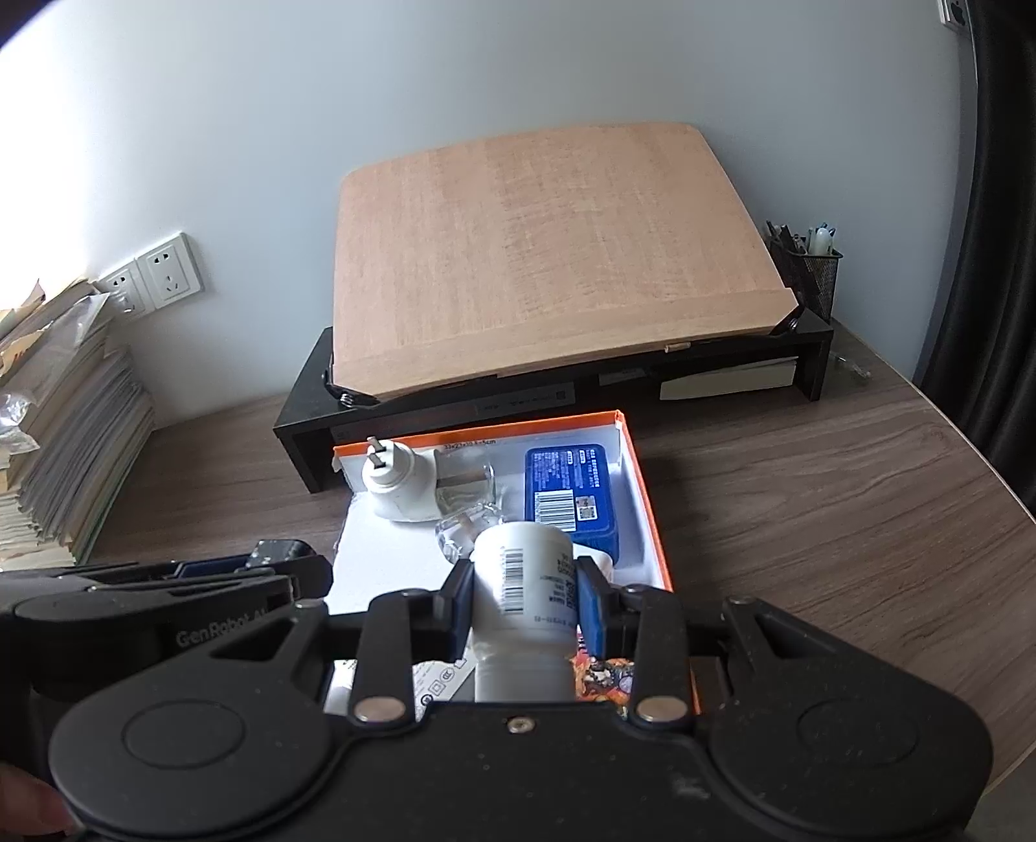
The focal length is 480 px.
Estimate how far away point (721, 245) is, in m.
0.369
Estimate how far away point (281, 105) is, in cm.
36.2
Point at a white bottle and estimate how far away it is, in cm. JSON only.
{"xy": [523, 621], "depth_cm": 11.4}
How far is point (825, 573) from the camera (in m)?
0.266
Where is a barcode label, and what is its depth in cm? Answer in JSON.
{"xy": [555, 507], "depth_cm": 30.3}
